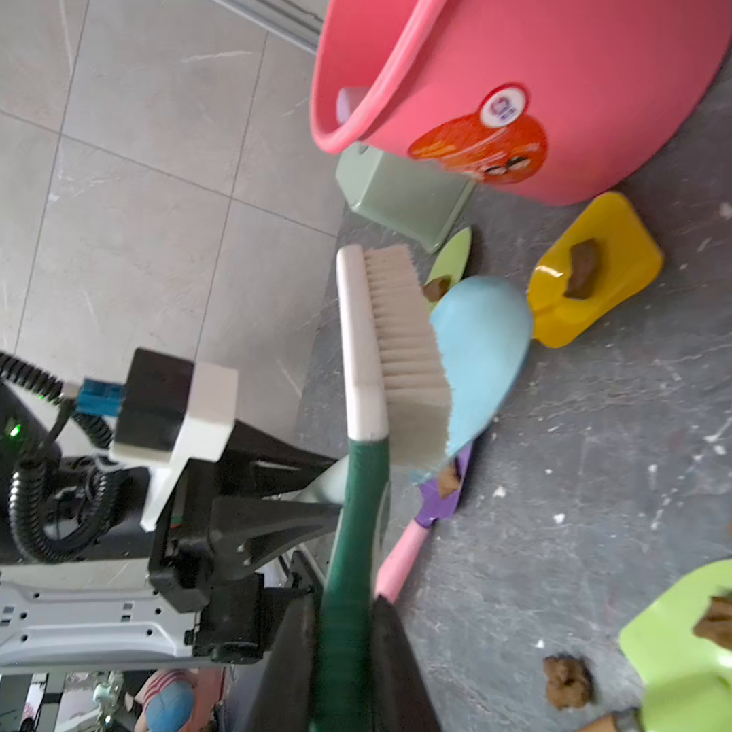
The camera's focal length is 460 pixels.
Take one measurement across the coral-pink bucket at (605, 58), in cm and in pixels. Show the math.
Real size ~ 24.4 cm
Edges: (313, 79), (713, 79)
Size in pixels = 713 - 313 = 400 px
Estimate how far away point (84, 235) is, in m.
0.689
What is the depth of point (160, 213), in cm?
72.4
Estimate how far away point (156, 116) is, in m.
0.712
